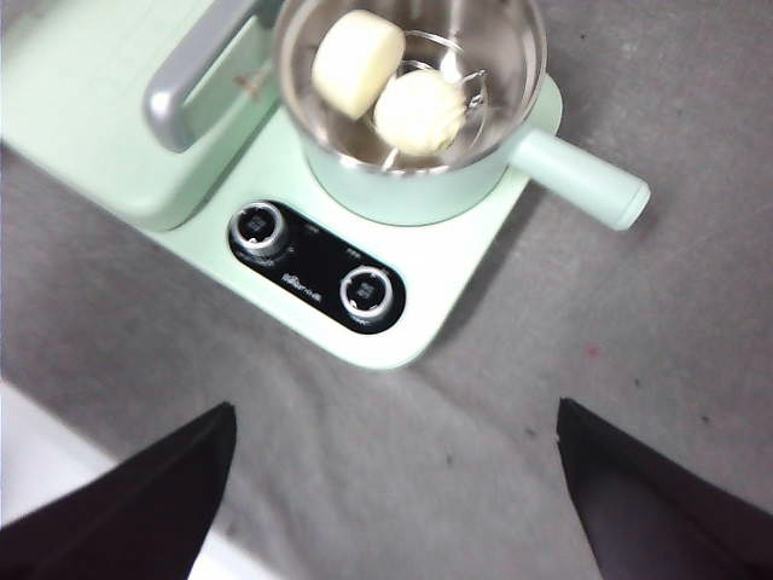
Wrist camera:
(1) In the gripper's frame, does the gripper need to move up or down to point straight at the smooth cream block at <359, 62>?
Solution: Shift up.
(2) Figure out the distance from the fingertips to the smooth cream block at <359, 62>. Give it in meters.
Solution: 0.26 m.
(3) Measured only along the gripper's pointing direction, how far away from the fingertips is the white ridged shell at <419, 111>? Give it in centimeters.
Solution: 24 cm along the approach axis.
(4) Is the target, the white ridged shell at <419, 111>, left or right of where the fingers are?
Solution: Right, that's it.
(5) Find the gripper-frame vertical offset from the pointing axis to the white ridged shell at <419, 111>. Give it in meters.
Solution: Move 0.05 m up.
